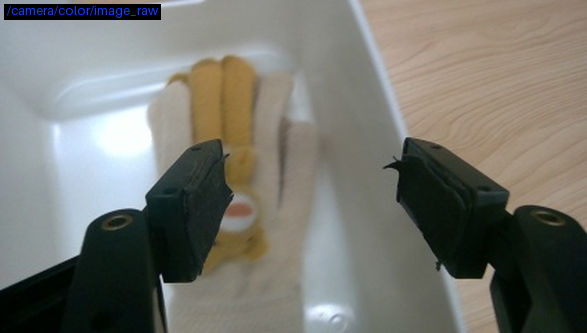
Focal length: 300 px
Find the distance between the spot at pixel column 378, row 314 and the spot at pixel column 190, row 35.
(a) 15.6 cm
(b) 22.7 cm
(b) 22.7 cm
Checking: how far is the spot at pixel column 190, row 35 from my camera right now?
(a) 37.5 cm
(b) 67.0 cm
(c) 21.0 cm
(c) 21.0 cm
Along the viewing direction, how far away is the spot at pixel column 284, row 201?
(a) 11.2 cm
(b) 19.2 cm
(b) 19.2 cm
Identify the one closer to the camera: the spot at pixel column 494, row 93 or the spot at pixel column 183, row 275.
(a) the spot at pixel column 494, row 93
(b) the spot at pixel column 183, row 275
(b) the spot at pixel column 183, row 275
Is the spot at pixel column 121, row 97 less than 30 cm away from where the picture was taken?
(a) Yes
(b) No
(a) Yes
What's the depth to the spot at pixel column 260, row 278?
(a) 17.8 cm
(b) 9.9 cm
(a) 17.8 cm
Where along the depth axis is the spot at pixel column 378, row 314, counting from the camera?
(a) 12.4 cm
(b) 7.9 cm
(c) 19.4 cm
(c) 19.4 cm
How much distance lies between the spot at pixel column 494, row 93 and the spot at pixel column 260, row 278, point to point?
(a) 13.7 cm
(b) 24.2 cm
(b) 24.2 cm
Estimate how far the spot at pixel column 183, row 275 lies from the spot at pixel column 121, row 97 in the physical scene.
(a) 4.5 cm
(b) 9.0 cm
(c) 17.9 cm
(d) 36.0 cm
(c) 17.9 cm
